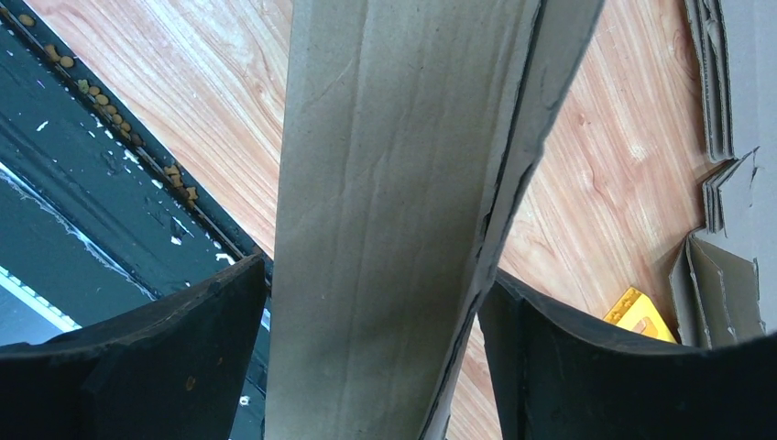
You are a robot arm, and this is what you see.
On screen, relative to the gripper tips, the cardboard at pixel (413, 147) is higher.
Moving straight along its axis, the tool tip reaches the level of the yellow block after 8.5 cm.
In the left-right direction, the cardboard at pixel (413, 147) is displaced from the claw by 1.3 cm right.
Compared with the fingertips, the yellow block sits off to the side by 24.2 cm right.
